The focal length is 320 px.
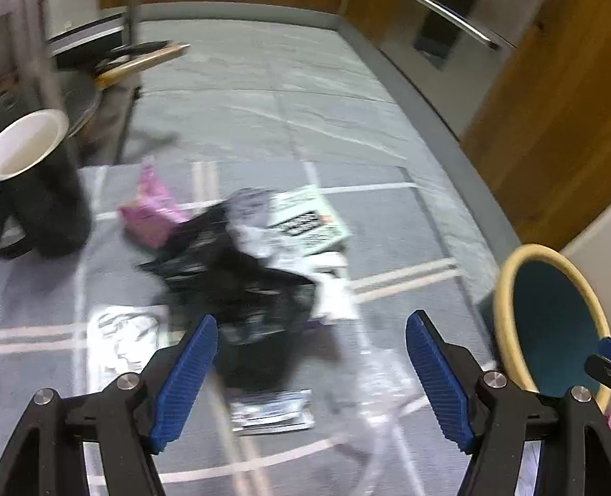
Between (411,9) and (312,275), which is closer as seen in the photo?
(312,275)

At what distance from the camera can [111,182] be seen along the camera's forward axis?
295 millimetres

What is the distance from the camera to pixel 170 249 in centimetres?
19.7

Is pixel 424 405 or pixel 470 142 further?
pixel 470 142

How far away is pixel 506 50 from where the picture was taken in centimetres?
53.3

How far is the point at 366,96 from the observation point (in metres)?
0.997

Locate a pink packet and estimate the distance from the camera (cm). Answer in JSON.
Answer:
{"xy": [150, 210], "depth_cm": 23.8}

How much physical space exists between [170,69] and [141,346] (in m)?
0.967

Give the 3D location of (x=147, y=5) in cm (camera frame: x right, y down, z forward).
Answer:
(-74.2, -111.1, 101.2)

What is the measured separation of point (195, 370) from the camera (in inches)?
3.59

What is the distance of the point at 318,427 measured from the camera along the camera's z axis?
21.8 cm

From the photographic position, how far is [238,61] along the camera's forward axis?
0.955m

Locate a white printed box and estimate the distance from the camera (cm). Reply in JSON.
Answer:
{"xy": [308, 221], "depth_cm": 30.3}

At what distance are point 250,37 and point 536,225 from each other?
124.2cm

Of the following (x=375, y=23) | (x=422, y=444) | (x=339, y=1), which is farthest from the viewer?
(x=339, y=1)

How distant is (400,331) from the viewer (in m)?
0.279

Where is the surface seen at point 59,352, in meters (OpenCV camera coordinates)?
(-0.201, 0.087, 0.192)

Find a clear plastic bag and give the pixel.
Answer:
[377, 392]

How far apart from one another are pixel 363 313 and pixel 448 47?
33.33 inches

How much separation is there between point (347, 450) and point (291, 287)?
136mm
